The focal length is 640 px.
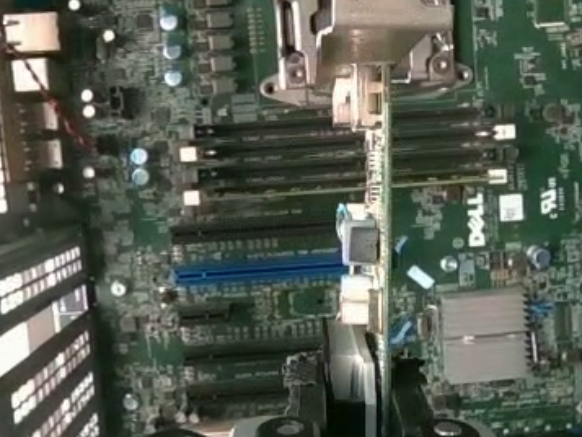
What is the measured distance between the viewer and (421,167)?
0.311 meters

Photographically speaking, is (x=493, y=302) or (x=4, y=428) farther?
(x=493, y=302)

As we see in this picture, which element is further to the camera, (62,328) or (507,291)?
(507,291)

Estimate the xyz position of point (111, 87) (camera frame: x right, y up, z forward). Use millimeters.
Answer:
(-84, 62, 302)

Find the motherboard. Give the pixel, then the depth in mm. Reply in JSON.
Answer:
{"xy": [568, 123], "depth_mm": 309}

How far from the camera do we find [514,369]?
1.043 feet

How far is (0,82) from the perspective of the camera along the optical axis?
0.282 m

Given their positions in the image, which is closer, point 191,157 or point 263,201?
point 191,157

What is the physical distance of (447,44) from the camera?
30.2 centimetres

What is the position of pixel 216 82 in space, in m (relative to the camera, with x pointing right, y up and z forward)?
(-0.035, 0.065, 0.306)

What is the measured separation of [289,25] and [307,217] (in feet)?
0.305

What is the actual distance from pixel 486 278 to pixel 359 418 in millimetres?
203

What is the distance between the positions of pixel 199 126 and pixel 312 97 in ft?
0.182

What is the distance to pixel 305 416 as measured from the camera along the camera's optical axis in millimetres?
118

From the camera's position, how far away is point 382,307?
148 mm

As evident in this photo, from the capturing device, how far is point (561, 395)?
325 millimetres

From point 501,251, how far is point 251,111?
0.466 feet

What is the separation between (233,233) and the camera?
314 millimetres
